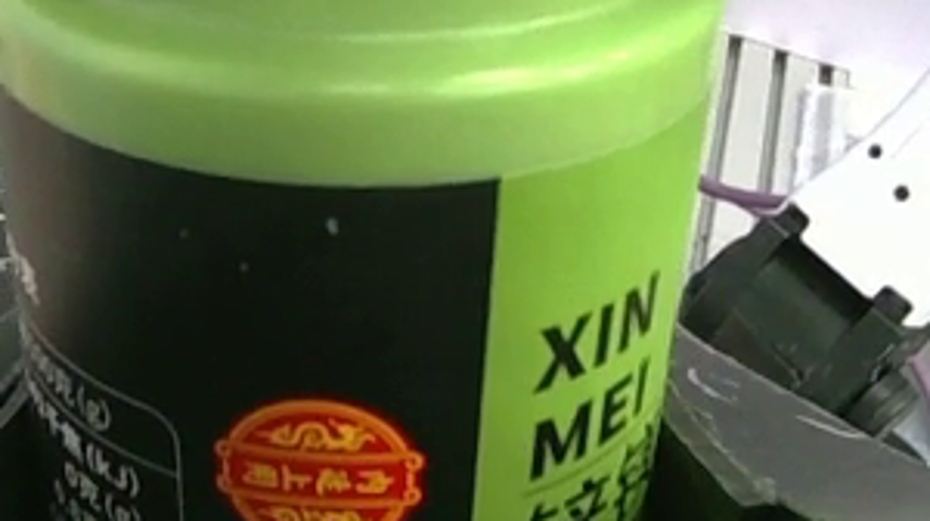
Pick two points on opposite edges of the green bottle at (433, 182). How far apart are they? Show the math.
Actual size ≈ 4.7 cm
Edges: (16, 250), (702, 139)
Apparent size = √((702 - 16)² + (250 - 139)²) = 695 px
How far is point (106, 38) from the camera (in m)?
0.069
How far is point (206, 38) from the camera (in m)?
0.067
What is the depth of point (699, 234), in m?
0.662
